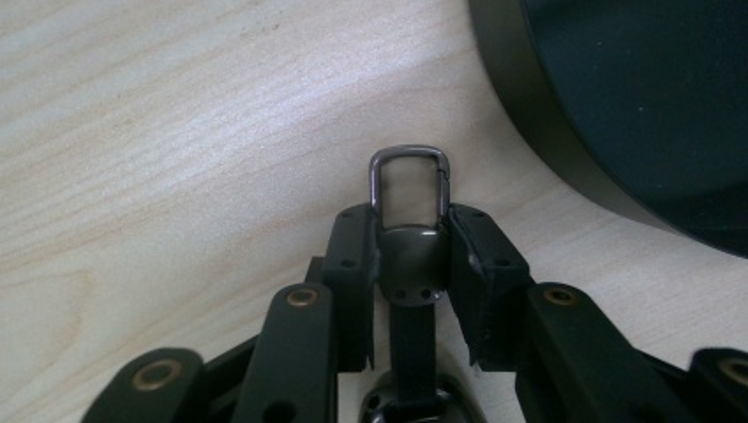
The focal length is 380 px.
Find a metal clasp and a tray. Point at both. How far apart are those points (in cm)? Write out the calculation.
Metal clasp: at (410, 180), depth ~ 10.2 cm
Tray: at (635, 106), depth ~ 10.2 cm
Difference in the image plane ~ 6.4 cm
Depth difference = 10.2 - 10.2 = 0.0 cm
Distance = sqrt(difference in the image plane**2 + depth difference**2) = sqrt(6.4**2 + 0.0**2) = 6.4 cm
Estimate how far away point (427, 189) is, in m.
0.104
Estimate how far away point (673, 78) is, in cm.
10.0
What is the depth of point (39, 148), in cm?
10.4
